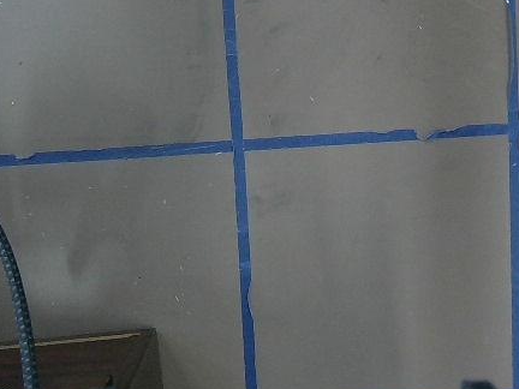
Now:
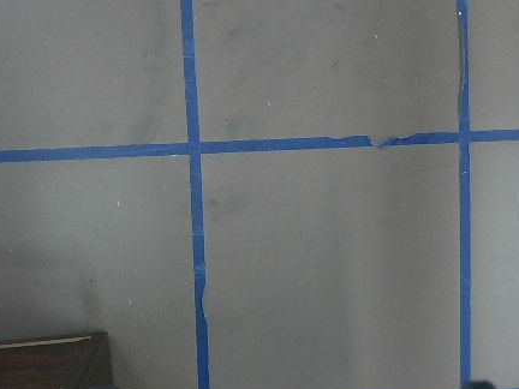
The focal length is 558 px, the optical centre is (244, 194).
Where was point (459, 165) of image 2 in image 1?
[509, 157]
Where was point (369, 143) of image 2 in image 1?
[415, 137]
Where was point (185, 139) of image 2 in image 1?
[229, 137]
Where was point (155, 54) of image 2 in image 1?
[198, 53]
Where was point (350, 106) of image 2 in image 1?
[394, 99]
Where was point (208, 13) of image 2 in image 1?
[250, 11]
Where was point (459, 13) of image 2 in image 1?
[507, 1]
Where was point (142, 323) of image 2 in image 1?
[189, 320]
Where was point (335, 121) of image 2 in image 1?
[380, 115]
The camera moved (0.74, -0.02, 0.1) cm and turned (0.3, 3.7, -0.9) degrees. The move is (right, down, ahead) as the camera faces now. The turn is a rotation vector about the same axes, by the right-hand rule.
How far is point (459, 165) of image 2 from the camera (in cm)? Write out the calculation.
Match in image 1: (509, 157)
Lens distortion: small
With the camera's turn undone = (509, 157) rotated by (-0.3, -3.7, 0.9) degrees = (467, 165)
Parallax in x = 467 - 459 = 8 px, too small to triangulate
Depth: about 49.4 cm
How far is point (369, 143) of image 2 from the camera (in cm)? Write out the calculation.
Match in image 1: (415, 137)
Lens distortion: small
With the camera's turn undone = (415, 137) rotated by (-0.3, -3.7, 0.9) degrees = (377, 143)
Parallax in x = 377 - 369 = 8 px, too small to triangulate
Depth: about 48.7 cm
